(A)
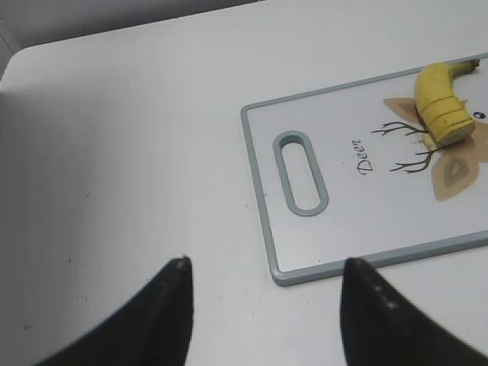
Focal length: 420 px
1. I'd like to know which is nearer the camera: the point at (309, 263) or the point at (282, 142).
The point at (309, 263).
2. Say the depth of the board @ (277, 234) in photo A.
37.4 centimetres.
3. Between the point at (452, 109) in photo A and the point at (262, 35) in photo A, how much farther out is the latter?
18.4 centimetres.
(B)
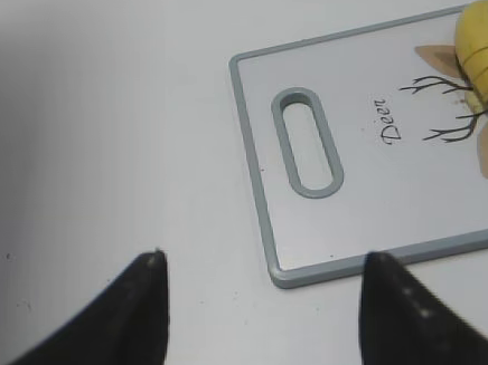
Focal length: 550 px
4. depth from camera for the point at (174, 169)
42.2 centimetres.
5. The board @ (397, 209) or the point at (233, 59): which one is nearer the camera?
The board @ (397, 209).
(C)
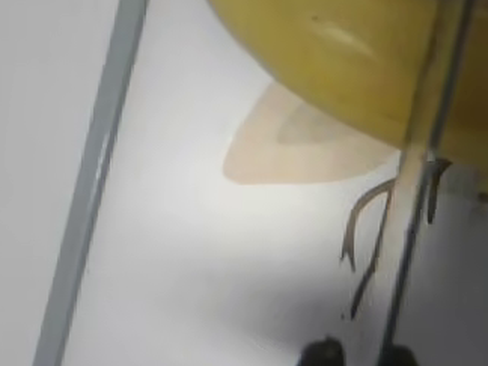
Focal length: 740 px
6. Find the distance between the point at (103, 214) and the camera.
20.9 centimetres.
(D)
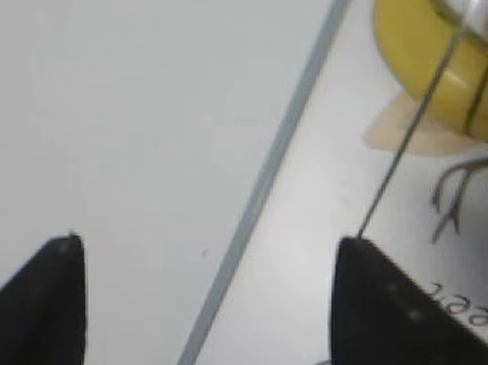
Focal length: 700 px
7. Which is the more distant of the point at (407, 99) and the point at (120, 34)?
The point at (120, 34).
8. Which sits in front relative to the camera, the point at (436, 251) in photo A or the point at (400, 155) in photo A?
The point at (436, 251) in photo A.
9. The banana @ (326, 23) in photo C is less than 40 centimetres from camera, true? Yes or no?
Yes.
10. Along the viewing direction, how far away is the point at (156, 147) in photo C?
20.5 centimetres.
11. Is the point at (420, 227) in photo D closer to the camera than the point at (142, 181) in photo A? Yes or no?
Yes.
